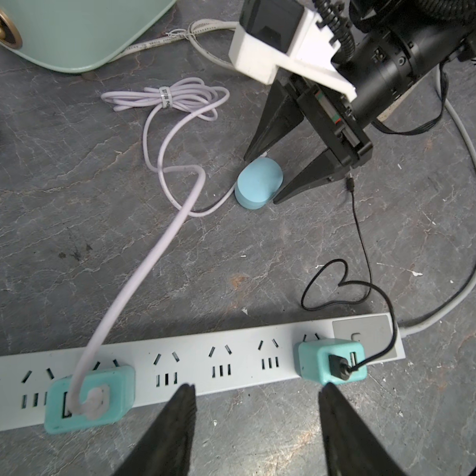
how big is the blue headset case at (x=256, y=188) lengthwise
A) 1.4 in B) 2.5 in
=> B)
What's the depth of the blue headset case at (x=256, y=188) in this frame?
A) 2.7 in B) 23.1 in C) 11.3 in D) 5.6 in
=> C)
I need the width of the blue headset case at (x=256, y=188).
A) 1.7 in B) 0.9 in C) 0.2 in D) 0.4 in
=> A)
